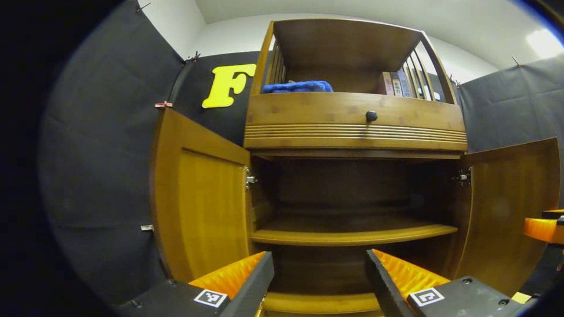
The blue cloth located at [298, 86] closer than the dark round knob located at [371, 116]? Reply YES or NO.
NO
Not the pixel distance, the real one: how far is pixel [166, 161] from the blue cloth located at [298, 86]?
about 413 mm
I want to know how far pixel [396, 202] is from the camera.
about 648 mm
